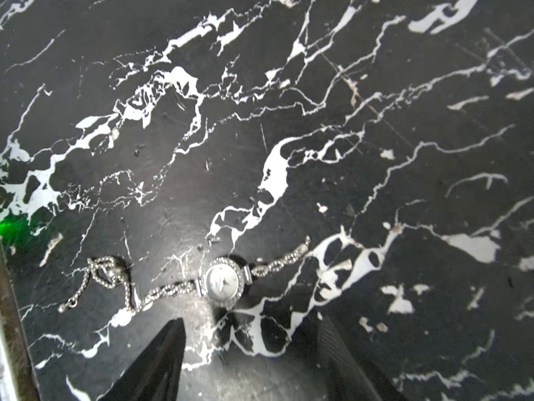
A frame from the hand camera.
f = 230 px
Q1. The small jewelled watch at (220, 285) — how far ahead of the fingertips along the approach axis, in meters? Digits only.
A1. 0.023

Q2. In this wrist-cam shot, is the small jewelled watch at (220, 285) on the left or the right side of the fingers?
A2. left

